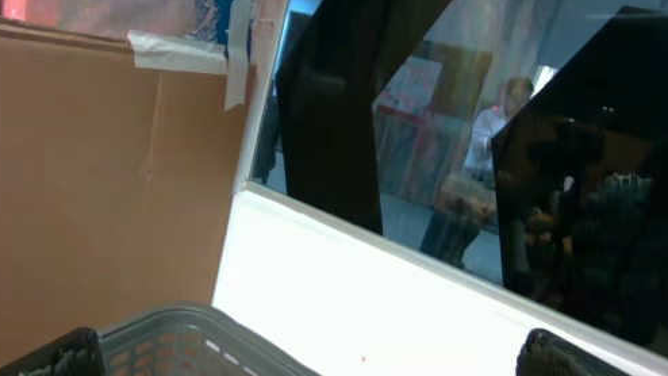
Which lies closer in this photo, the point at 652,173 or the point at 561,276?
the point at 652,173

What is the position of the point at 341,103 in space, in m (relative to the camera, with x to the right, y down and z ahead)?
(0.012, -0.149, 0.783)

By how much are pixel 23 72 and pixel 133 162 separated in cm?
19.2

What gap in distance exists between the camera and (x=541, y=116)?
25.69 inches

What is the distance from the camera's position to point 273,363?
0.544 meters

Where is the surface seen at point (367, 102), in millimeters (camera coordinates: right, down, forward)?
(56, -147, 762)

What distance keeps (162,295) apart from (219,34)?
45.9 centimetres

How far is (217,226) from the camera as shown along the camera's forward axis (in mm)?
843

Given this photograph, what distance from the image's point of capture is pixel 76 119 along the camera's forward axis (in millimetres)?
516

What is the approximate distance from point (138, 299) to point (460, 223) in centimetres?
54.5

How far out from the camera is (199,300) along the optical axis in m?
0.867

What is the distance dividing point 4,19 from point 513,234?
27.63 inches

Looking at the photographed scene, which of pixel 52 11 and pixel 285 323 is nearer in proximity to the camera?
pixel 52 11

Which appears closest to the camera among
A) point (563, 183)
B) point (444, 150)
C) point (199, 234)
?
point (563, 183)

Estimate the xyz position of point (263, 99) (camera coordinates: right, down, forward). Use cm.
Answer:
(-13.5, -16.8, 83.2)

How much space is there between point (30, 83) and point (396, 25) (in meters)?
0.529

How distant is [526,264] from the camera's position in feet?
2.244

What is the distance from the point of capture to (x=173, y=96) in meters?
0.640

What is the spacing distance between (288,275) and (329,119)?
11.85 inches

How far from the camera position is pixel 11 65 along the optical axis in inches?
17.17

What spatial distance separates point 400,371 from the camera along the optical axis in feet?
2.458

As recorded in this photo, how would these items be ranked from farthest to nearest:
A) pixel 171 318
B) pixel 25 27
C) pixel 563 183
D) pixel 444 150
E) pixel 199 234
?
pixel 199 234, pixel 444 150, pixel 563 183, pixel 171 318, pixel 25 27

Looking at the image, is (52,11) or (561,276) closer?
(52,11)
